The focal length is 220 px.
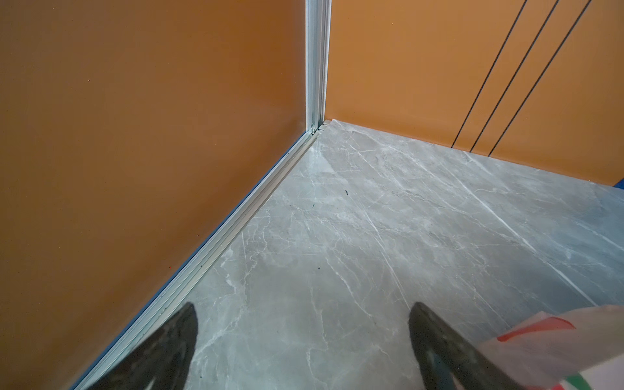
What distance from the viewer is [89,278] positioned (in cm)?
22.7

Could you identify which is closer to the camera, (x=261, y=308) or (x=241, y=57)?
(x=261, y=308)

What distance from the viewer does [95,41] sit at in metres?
0.178

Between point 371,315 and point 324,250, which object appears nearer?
point 371,315

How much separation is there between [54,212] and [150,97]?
127 millimetres

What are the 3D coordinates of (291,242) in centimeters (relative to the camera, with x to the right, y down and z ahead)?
(-2.0, 6.9, 31.7)

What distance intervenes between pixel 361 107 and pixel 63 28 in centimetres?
51.1

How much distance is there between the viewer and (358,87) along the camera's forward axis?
525mm

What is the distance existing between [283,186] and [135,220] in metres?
0.218

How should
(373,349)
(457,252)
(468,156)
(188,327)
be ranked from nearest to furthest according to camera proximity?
1. (188,327)
2. (373,349)
3. (457,252)
4. (468,156)

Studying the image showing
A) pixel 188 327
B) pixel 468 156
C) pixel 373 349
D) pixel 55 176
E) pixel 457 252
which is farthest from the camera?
pixel 468 156

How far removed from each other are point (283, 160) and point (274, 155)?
24 mm

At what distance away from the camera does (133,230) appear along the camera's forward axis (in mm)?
253

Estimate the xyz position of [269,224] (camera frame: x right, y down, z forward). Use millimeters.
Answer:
(-55, 48, 339)

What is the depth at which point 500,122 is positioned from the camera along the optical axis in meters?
0.441

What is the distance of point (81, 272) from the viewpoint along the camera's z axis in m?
0.218

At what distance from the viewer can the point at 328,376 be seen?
0.701 ft

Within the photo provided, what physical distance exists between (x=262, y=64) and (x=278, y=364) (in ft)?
1.295

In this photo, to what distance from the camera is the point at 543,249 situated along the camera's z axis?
307 mm

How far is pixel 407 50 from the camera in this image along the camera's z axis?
44.0 cm

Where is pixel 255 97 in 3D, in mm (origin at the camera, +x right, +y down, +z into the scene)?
(-85, -152, 376)

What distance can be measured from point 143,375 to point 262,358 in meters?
0.196

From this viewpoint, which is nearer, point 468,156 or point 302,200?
point 302,200
